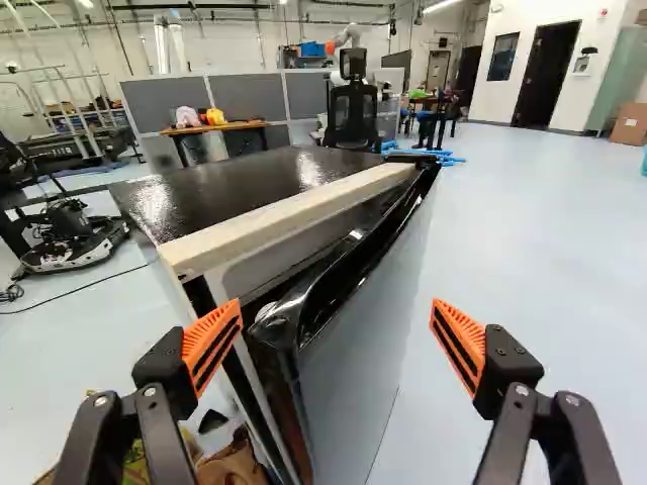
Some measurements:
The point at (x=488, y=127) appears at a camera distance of 20ft.
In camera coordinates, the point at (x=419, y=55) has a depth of 22ft.
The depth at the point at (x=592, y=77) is 14ft.
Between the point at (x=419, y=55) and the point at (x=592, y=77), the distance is 14ft.
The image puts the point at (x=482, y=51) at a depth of 19ft.
